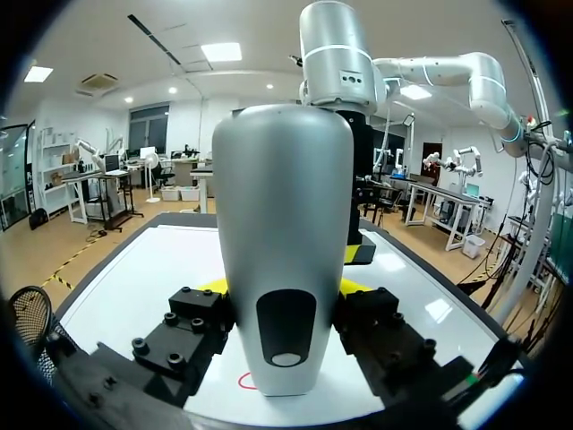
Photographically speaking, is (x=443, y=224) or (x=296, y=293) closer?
(x=296, y=293)

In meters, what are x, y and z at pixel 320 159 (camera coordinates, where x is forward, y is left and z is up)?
(0.061, -0.011, 0.016)

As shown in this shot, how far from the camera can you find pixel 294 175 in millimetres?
60

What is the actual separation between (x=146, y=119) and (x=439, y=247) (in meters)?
7.54

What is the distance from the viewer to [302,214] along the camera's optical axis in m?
0.06

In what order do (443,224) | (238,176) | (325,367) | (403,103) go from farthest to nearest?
(403,103), (443,224), (325,367), (238,176)

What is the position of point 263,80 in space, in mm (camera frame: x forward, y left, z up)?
(3273, 471, 2690)

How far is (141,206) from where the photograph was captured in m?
2.75

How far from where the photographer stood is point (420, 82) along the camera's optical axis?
1.243 ft

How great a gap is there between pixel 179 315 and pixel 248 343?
0.131 ft

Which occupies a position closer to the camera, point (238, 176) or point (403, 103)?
point (238, 176)

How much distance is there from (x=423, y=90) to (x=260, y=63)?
315.0 cm

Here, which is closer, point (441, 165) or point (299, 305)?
point (299, 305)

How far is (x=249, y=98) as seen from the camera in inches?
172.84

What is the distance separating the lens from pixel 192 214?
50.2cm

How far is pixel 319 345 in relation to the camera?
8.3 centimetres

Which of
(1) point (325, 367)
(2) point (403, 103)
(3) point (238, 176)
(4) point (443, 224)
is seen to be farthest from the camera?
(2) point (403, 103)

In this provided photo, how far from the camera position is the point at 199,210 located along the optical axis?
2030mm

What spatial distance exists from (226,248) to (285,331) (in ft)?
0.15

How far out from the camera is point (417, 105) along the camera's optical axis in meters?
3.25

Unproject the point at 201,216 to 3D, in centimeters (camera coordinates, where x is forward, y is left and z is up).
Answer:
(49.6, 23.7, -2.0)

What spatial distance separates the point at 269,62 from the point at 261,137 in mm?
3626

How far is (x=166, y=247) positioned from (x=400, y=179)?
404.2 cm
